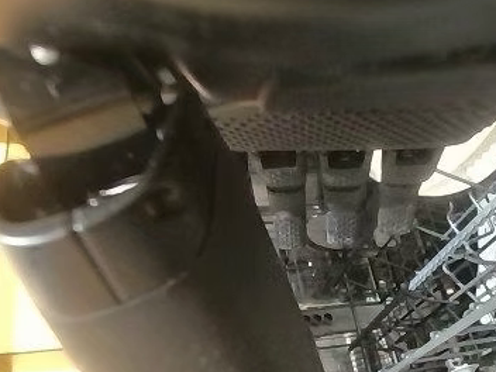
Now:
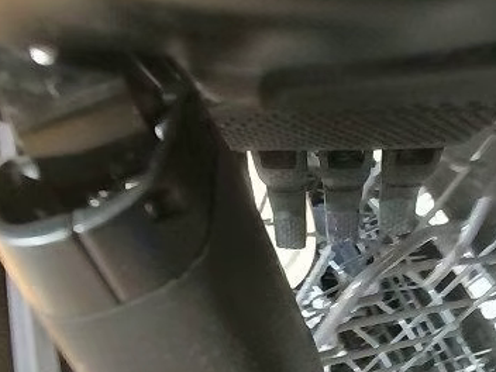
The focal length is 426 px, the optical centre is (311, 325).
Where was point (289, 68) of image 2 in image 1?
on the gripper
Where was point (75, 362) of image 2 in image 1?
on the gripper
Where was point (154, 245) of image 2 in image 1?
on the gripper
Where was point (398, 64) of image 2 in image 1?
on the gripper
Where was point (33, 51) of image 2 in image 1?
on the gripper
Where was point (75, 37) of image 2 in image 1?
on the gripper
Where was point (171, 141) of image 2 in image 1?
on the gripper
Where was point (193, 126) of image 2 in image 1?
on the gripper
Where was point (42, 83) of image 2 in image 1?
on the gripper
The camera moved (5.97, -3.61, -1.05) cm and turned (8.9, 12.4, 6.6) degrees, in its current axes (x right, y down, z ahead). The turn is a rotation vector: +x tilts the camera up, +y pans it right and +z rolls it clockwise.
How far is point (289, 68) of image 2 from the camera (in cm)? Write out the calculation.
Match in image 1: it moves with the camera, so can't triangulate
Depth by eye ≈ 4.8 cm
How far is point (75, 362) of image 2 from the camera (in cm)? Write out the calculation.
Match in image 1: it moves with the camera, so can't triangulate
Depth by eye ≈ 5.8 cm
